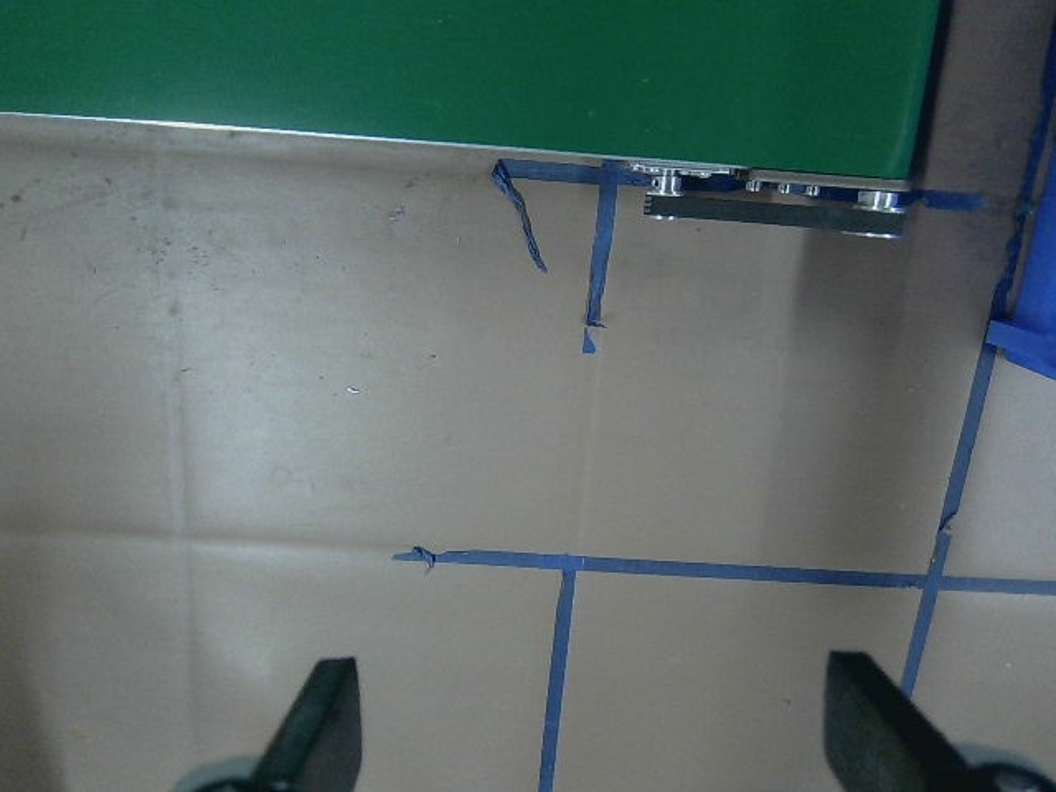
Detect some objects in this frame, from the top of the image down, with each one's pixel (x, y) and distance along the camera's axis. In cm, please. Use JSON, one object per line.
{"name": "green board", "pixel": [820, 86], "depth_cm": 35.2}
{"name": "blue tape", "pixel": [517, 169], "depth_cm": 42.7}
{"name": "blue tape", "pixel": [500, 175], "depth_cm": 42.7}
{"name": "blue tape", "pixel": [933, 200], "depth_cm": 43.4}
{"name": "blue tape", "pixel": [606, 212], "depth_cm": 43.4}
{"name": "black metal bracket", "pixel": [822, 215], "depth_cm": 37.1}
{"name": "blue tape", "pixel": [985, 360], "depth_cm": 46.1}
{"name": "blue tape", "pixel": [951, 583], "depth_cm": 50.1}
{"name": "blue tape", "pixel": [565, 608], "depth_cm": 50.0}
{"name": "blue tape", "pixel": [926, 608], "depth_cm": 50.6}

